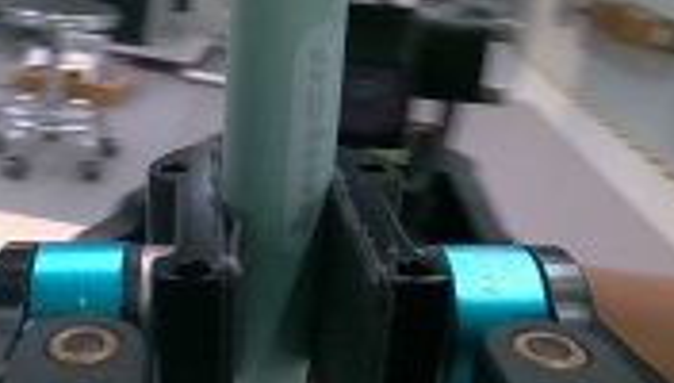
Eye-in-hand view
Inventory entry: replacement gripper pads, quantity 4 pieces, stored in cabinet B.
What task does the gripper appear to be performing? Grasping or holding a cylindrical object.
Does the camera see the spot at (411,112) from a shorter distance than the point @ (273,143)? no
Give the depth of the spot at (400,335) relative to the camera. 8.1 centimeters, roughly.
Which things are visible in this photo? The photo shows a black gripper with bright blue metallic parts, a pale green cylindrical object, and a blurred room with a wheeled base on the floor.
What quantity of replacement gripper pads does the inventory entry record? 4 pieces.
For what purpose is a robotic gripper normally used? Grasping and holding objects.
